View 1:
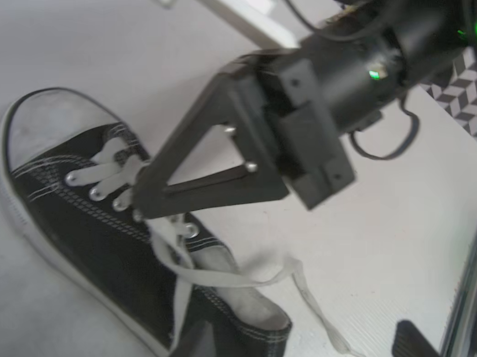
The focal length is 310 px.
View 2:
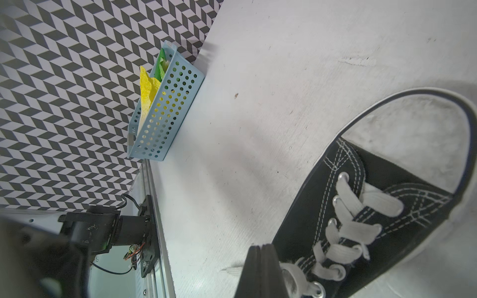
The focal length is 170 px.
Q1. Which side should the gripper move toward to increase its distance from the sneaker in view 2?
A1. Left.

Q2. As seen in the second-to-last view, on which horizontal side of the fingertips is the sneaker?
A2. Left.

